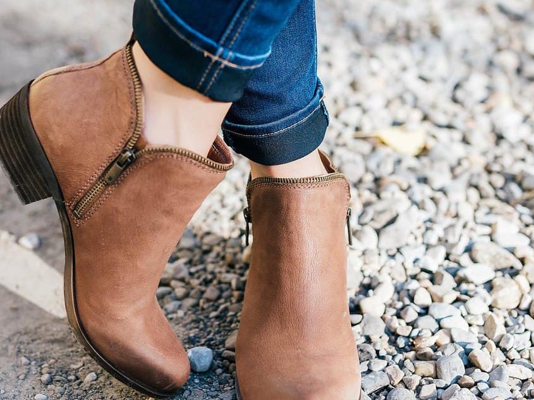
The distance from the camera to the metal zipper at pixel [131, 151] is 740 mm.
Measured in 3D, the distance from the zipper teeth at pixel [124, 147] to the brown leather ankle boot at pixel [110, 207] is 48 mm.
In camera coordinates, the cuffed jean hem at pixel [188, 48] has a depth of 677 mm.
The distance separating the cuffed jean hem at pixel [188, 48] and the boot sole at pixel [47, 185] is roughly 182 mm.
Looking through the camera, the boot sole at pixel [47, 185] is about 794 mm away.
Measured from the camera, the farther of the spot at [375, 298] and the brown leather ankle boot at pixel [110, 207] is the spot at [375, 298].
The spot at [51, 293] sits 940 mm from the camera.
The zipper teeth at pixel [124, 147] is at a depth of 742 mm.
